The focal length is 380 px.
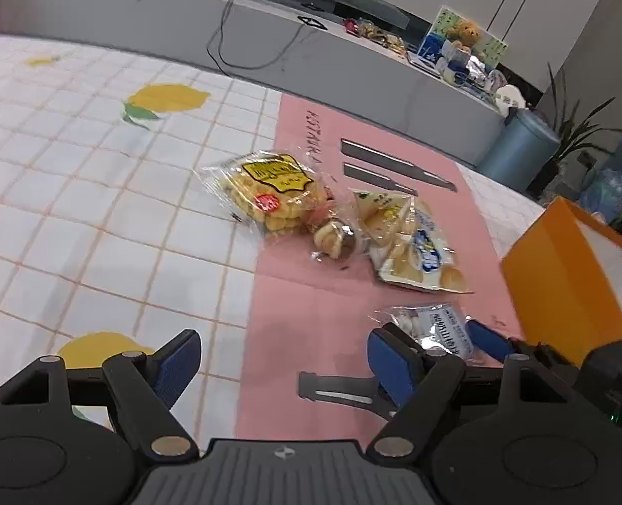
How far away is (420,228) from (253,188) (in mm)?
145

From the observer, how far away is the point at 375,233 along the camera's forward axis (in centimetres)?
31.5

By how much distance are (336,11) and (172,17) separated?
72.2 centimetres

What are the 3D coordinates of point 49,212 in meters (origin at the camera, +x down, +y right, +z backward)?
(-0.029, -0.196, -0.235)

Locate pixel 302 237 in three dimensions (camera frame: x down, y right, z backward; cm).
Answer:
(-1.3, -0.7, -31.7)

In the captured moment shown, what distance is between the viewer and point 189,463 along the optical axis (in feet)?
0.181

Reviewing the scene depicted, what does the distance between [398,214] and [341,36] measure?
1.261 meters

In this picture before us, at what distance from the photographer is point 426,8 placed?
137.2 cm

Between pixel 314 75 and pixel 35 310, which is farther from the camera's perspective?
pixel 314 75

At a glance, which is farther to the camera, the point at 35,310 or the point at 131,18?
the point at 131,18

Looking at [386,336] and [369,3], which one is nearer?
[386,336]

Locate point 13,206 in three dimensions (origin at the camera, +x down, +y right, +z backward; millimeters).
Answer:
(-35, -228, -224)

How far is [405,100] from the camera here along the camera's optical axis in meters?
1.453

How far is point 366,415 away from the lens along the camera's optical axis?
232 millimetres

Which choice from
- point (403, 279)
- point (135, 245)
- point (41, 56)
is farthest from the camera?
point (41, 56)

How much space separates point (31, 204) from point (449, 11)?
1743 millimetres

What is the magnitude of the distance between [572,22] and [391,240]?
6.419 feet

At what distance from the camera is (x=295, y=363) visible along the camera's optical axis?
0.788 ft

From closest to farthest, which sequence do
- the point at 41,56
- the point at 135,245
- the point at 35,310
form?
the point at 35,310, the point at 135,245, the point at 41,56

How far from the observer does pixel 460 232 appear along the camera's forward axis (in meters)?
0.423

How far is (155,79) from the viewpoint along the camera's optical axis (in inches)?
16.14

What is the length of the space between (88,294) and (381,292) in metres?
0.224

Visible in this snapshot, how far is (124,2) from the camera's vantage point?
1.110 m
